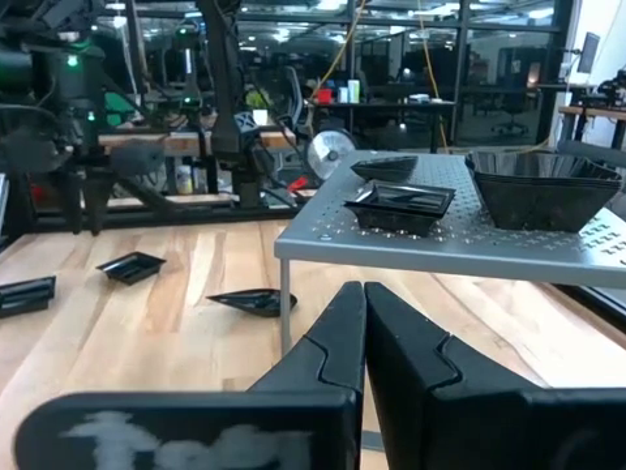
Tell me if the point at 308,222 is farther away than the point at 346,89. True or false?
Answer: False
How far off is the point at 505,293 from whoever took this picture (millimetres)? Number only.
Answer: 498
Between the point at 29,51 and the point at 505,293, how far is it (millimetres)? Number only.
Answer: 579
What distance separates the point at 103,332 from the camera (millimetres)? Number only.
Answer: 436
Estimate how far from the lens the point at 29,51 is. (Unit: millimetres) Number only.
Answer: 434
